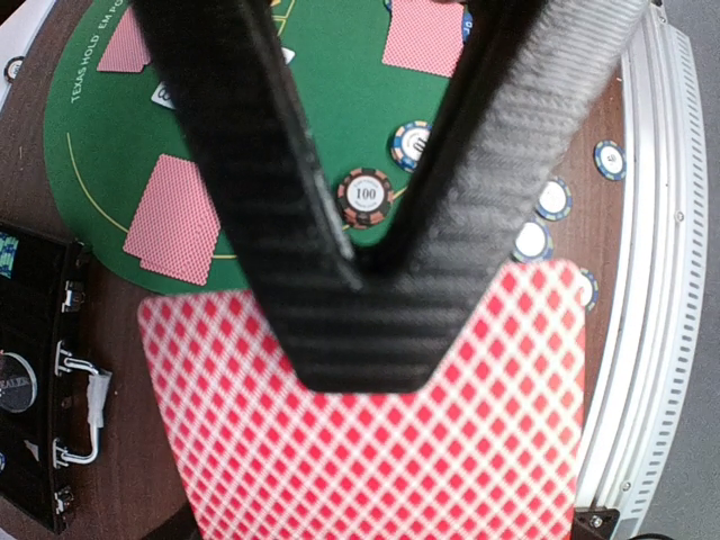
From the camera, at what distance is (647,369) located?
0.286 meters

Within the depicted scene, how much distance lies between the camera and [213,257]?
276 mm

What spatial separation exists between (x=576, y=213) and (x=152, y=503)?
46.2 centimetres

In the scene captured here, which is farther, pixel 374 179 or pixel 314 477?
pixel 374 179

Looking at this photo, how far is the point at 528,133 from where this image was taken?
0.029 metres

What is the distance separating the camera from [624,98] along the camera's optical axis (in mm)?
298

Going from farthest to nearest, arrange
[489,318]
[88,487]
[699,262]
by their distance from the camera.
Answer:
[699,262] > [88,487] > [489,318]

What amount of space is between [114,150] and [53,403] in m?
0.233

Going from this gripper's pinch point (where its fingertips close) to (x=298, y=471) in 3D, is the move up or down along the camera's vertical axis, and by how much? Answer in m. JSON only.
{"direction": "up", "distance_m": 0.024}

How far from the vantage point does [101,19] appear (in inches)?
11.09

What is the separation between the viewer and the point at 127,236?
0.273 m

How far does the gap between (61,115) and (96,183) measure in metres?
0.110

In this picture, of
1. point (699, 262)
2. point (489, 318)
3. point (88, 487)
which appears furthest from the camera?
point (699, 262)

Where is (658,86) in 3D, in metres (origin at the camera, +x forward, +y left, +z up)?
(0.299, -0.323, 0.218)

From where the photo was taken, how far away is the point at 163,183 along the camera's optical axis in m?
0.276

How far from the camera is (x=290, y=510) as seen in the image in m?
0.053

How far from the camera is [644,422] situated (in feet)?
0.929

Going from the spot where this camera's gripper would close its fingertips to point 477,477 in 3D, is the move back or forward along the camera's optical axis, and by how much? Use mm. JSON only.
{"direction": "back", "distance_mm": 43}

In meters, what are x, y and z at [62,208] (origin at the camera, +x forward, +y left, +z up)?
(0.272, 0.290, 0.068)

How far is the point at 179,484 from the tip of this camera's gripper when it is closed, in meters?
0.273

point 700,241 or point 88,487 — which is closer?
point 88,487

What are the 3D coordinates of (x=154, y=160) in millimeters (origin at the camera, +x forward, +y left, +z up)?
(277, 184, 103)

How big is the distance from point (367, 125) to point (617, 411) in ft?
1.099

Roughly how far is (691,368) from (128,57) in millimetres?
651

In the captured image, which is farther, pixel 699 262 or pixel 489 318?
pixel 699 262

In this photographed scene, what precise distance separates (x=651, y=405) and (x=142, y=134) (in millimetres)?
538

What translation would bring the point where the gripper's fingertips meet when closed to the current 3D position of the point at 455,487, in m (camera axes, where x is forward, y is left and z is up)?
(-0.043, -0.012, 0.022)
